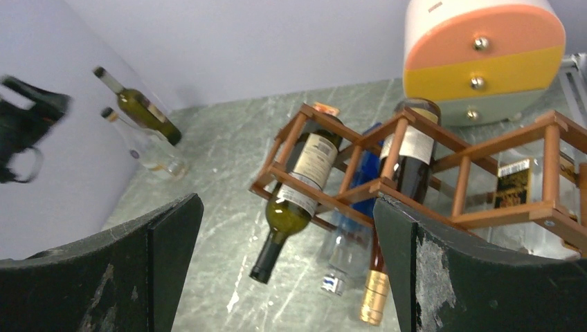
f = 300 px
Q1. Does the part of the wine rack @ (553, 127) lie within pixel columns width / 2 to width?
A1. yes

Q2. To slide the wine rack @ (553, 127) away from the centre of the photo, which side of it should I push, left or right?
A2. left

